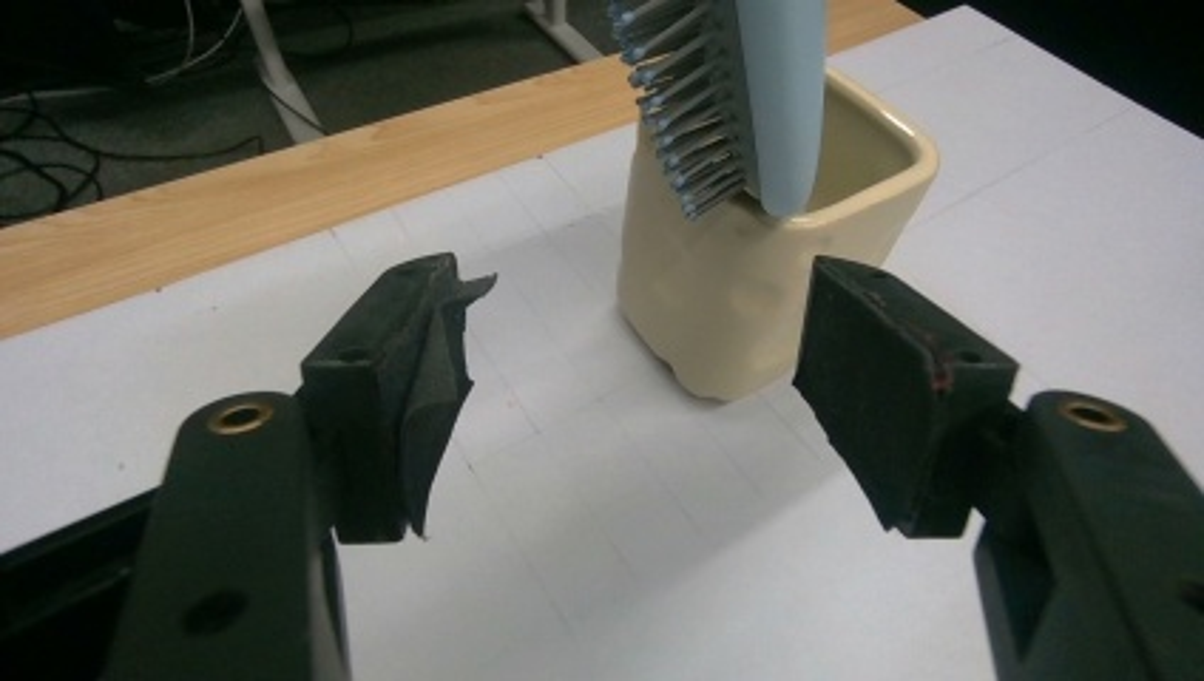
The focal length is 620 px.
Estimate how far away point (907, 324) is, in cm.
8.6
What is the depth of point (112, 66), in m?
1.30
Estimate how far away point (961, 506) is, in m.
0.08
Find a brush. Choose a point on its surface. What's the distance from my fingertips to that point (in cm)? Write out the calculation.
Where the fingertips would meet: pixel (629, 314), depth ≈ 10.8 cm
Brush: pixel (725, 55), depth ≈ 12.3 cm
Ahead = object depth − fingertip depth = 12.3 − 10.8 = 1.5 cm
Right of the fingertips ≈ 2.0 cm
Down from the fingertips ≈ -5.2 cm
Straight-line distance = √(ahead² + right² + down²) = √(1.5² + 2.0² + (-5.2)²) = 5.8 cm
